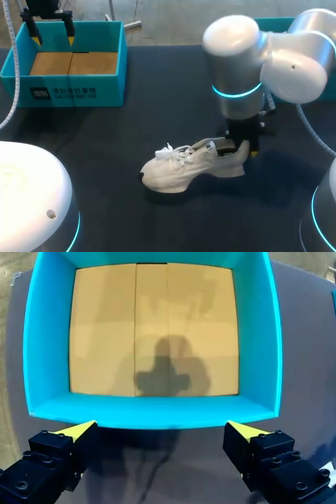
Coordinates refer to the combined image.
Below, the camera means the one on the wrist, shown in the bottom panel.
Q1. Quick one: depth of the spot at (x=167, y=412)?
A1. Approximately 25.3 centimetres

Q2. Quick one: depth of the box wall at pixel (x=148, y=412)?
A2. Approximately 25.3 centimetres

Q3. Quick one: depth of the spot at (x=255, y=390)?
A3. Approximately 28.0 centimetres

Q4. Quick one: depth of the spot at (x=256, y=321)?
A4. Approximately 25.9 centimetres

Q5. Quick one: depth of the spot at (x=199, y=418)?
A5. Approximately 22.9 centimetres

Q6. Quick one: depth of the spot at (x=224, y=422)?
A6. Approximately 21.5 centimetres

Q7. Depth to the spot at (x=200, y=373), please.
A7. Approximately 34.1 centimetres

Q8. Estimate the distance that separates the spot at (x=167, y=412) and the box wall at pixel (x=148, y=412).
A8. Approximately 2.8 centimetres

